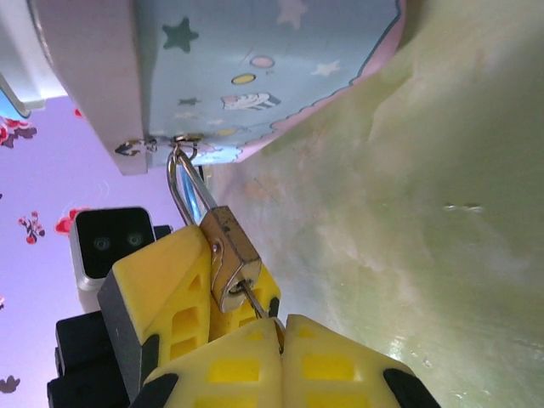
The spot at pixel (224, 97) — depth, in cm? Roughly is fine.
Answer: 9 centimetres.
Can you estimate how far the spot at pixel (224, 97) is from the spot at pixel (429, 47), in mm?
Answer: 55 millimetres.
